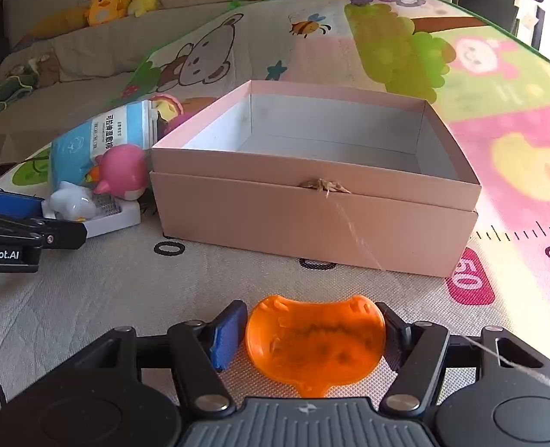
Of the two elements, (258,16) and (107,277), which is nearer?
(107,277)

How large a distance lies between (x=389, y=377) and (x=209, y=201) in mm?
140

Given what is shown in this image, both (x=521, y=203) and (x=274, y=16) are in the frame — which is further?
(x=274, y=16)

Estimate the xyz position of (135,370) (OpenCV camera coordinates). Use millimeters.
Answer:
(-35, 35, 68)

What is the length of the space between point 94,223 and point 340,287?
175 mm

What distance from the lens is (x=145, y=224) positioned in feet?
0.775

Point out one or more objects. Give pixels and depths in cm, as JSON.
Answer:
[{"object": "open pink box", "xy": [316, 216], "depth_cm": 18.1}, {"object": "orange half shell", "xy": [316, 344], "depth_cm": 11.1}]

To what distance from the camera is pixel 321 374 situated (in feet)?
0.354

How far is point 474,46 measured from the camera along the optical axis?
37.6 centimetres

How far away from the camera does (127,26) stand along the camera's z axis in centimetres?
115.7

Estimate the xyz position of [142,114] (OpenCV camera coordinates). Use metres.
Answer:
(-0.131, -0.106, 0.283)

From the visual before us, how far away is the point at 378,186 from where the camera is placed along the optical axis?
16.2 centimetres

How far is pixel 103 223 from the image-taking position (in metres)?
0.212

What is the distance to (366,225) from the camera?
0.574 ft

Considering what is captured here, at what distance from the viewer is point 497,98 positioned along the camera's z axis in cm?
33.9

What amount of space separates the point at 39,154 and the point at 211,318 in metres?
0.406

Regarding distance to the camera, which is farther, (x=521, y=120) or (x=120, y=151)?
(x=521, y=120)

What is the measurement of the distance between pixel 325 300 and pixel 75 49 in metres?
1.792
